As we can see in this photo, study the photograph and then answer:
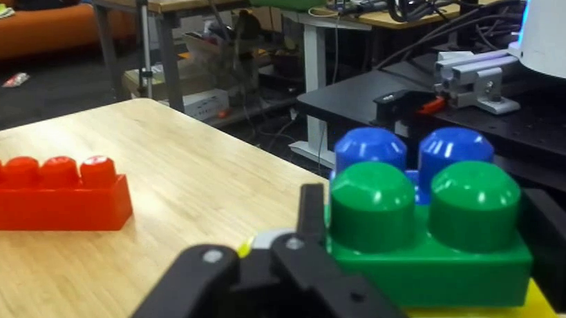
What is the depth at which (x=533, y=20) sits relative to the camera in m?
0.523

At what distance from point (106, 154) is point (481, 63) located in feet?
1.454

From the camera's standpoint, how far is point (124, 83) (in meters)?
3.192

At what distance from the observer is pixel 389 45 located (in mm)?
1924

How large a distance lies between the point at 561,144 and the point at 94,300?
42.4 cm

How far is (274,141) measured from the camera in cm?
269.0

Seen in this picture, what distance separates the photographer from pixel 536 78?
0.578 metres

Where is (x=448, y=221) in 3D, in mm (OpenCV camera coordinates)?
(49, 18, 145)

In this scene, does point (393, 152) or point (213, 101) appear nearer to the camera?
point (393, 152)

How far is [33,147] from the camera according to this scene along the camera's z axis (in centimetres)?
63.3

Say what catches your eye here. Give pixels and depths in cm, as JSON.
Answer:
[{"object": "green block", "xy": [439, 278], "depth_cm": 14.2}, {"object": "blue top block", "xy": [454, 153], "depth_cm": 16.6}]

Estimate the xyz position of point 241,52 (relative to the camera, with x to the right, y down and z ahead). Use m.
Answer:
(-0.247, -0.648, 3.112)

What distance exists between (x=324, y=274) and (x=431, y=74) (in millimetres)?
683

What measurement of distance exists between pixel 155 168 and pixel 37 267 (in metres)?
0.173

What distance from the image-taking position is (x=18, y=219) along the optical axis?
45.4cm

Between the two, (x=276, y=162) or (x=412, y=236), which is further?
(x=276, y=162)

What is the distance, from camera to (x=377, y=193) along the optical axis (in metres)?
0.144

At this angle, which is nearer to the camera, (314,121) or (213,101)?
(314,121)
